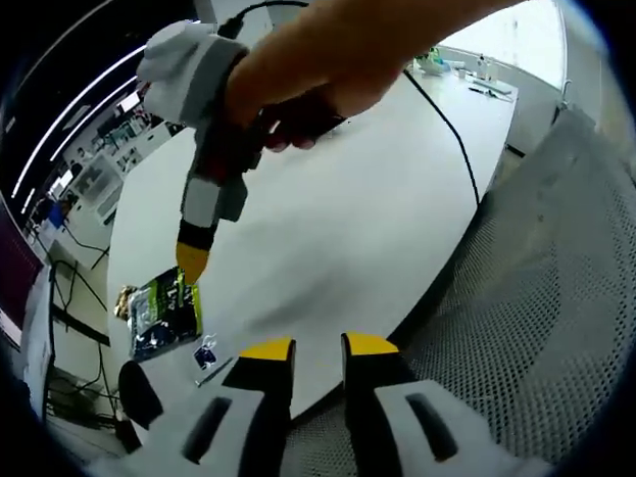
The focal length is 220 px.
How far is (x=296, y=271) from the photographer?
0.743 feet

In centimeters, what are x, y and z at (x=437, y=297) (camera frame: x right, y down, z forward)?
(11.9, 5.9, 18.6)

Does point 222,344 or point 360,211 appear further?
point 360,211

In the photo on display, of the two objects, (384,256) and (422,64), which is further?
(422,64)

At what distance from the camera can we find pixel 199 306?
21.8 centimetres

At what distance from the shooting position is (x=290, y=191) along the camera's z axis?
309 millimetres

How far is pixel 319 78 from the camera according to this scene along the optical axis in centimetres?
8.2

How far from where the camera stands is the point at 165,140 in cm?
167.7

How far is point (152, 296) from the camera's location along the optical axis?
23.5cm

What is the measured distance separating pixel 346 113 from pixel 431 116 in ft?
1.43

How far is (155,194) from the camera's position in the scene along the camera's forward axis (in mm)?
434

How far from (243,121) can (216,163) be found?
3.2 cm

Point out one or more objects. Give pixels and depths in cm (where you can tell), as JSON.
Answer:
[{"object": "white table", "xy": [377, 205], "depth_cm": 26.1}, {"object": "green packet", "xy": [162, 313], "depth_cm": 21.7}, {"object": "black cable", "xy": [465, 150]}]

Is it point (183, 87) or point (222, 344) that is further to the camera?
point (222, 344)

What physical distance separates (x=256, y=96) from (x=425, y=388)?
0.14 m

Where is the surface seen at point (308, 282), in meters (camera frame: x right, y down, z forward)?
(-0.009, 0.045, 0.216)

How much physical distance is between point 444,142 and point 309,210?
0.29m

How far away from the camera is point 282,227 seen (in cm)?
26.9
